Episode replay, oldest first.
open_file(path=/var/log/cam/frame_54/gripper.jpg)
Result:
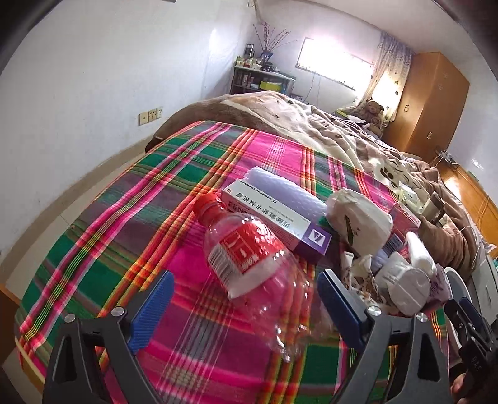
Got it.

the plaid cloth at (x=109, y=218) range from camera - 6.8 inches
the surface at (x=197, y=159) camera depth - 11.3 inches
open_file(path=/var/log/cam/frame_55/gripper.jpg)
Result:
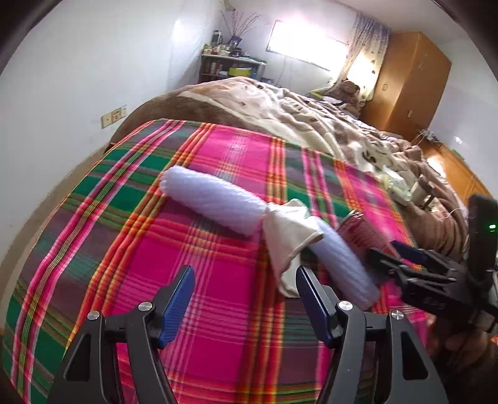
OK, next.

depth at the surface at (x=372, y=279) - 6.2 inches
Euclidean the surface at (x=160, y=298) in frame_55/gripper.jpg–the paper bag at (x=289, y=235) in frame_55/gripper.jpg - 4.2 inches
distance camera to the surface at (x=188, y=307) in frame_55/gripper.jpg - 5.2 inches
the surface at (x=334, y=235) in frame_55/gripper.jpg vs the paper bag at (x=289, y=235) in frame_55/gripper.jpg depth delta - 1.1 inches
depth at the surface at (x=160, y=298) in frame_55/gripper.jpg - 3.1 inches
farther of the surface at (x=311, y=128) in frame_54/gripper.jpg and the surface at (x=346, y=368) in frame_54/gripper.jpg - The surface at (x=311, y=128) in frame_54/gripper.jpg
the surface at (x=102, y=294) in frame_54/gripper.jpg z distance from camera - 4.7 inches
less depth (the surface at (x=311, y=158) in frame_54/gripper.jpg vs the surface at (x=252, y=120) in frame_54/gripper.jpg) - The surface at (x=311, y=158) in frame_54/gripper.jpg
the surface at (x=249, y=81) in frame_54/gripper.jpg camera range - 76.4 inches
